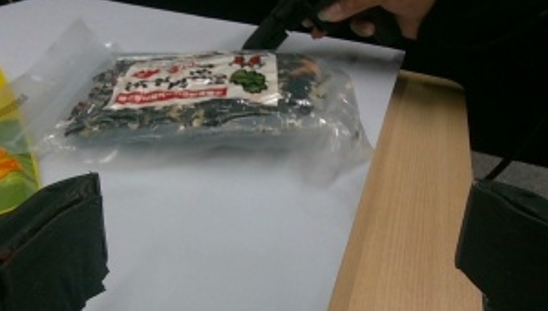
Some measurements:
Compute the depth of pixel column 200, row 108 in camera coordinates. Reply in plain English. The estimated depth of pixel column 200, row 108 from the camera is 26.5 centimeters.
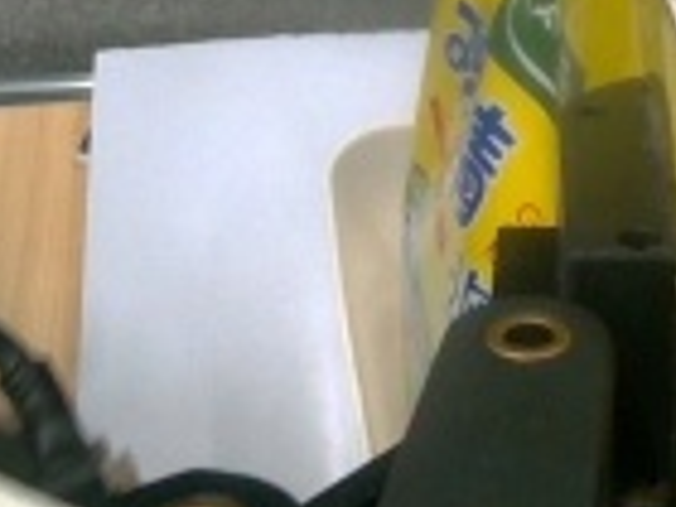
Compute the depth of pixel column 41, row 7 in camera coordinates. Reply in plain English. The estimated depth of pixel column 41, row 7 from the camera is 147.6 centimeters.
